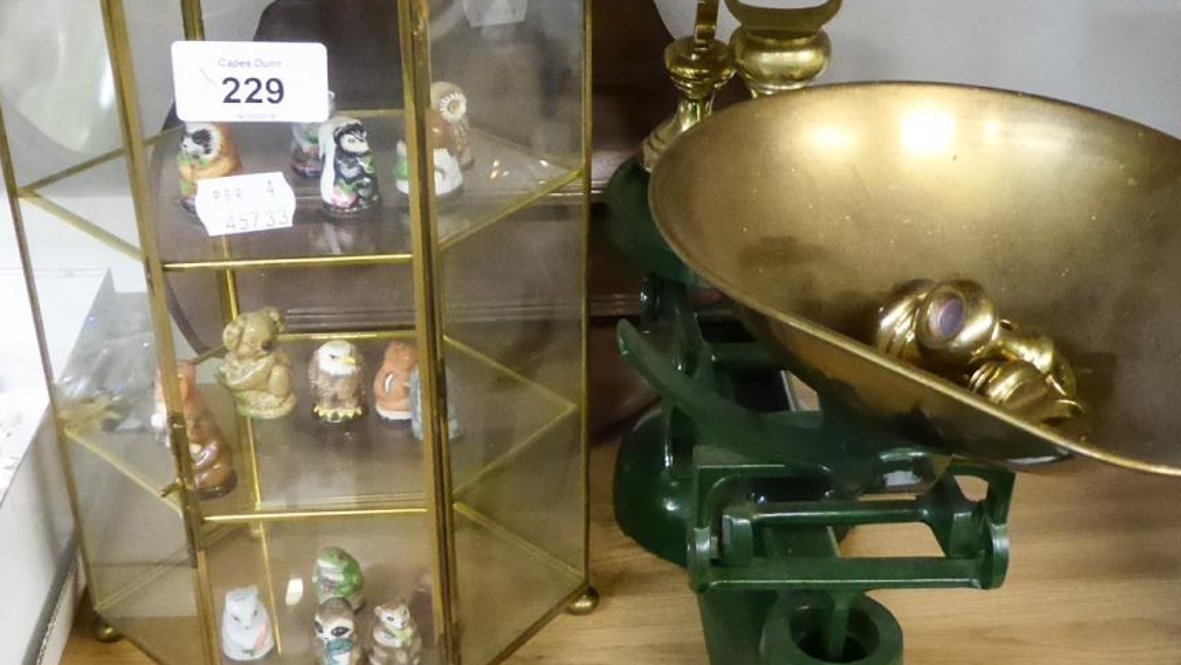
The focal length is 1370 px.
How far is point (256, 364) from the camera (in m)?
0.654
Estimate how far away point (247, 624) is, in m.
0.706
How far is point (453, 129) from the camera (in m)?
0.607
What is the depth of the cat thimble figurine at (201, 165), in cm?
58.0
